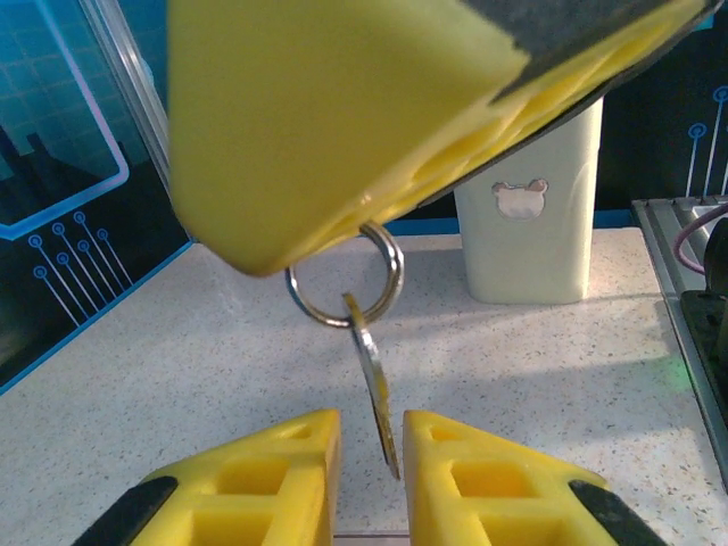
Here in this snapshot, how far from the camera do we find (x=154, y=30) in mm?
682

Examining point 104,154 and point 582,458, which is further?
point 104,154

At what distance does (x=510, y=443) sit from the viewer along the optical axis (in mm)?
74

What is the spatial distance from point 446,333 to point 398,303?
0.080 meters

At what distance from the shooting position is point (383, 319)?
1.594 ft

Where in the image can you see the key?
[373,387]

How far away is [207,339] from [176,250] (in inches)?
14.17

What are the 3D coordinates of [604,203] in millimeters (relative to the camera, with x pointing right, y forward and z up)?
(323, 591, 93)

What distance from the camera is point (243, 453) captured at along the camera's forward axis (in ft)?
0.232

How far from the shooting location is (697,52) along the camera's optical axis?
46.8cm

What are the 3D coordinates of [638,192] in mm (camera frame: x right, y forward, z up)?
(356, 568, 103)

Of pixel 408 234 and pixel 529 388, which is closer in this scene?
pixel 529 388

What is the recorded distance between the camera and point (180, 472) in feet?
0.213

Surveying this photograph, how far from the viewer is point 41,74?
0.617 metres

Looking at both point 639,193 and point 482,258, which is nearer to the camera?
point 482,258

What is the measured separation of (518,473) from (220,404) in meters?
0.408

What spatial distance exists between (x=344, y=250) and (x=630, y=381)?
404 millimetres

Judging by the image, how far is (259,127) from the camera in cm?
4.3
